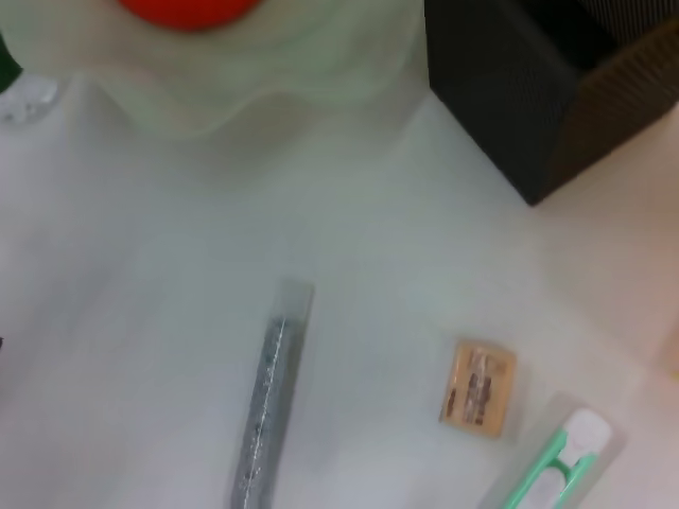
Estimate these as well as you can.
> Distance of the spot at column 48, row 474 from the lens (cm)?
Around 27 centimetres.
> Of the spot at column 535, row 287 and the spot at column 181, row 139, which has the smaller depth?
The spot at column 535, row 287.
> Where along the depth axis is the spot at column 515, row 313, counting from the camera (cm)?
Around 25 centimetres.
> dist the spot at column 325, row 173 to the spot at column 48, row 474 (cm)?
Around 17 centimetres.
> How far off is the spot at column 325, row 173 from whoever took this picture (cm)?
Around 28 centimetres.
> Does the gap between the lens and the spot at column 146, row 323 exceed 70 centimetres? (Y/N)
N.
